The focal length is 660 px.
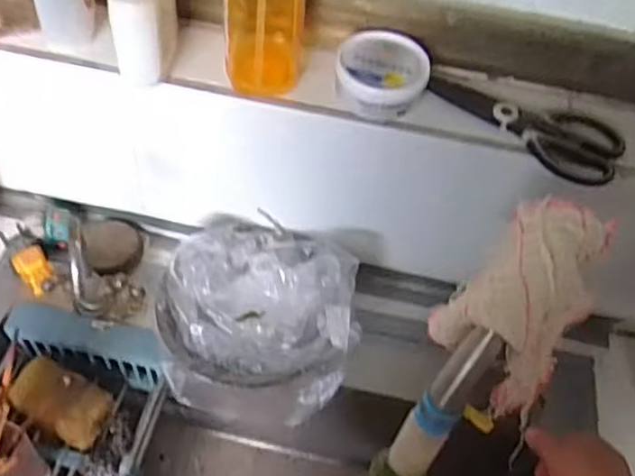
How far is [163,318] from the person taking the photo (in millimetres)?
713

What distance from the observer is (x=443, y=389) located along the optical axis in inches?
16.67

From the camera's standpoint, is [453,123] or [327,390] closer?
[453,123]

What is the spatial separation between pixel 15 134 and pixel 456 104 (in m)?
0.512

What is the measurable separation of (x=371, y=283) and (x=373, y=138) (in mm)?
186

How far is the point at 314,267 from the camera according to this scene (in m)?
0.699

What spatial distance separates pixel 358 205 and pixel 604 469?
1.220ft

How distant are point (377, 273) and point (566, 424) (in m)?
0.275

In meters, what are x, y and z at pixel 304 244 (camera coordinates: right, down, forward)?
(-0.015, 0.008, 0.762)

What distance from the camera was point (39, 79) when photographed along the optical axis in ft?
2.413

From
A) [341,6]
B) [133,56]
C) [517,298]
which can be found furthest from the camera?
[341,6]

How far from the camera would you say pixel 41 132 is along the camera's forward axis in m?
0.773

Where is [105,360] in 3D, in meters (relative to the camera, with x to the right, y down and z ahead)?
(-0.250, 0.144, 0.766)

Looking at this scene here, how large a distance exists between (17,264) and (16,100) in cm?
18.9

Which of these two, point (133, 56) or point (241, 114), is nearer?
point (133, 56)

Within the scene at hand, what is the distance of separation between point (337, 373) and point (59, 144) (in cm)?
42.9

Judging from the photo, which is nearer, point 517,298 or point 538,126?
point 517,298

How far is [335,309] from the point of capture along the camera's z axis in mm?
696

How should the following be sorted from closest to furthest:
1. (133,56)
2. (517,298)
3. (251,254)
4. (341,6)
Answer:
(517,298)
(133,56)
(341,6)
(251,254)

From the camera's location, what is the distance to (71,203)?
860 millimetres

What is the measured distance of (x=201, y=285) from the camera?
0.701 meters

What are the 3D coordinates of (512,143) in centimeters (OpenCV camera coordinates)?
(19.0, -9.2, 64.4)

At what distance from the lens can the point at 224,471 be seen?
0.893 metres
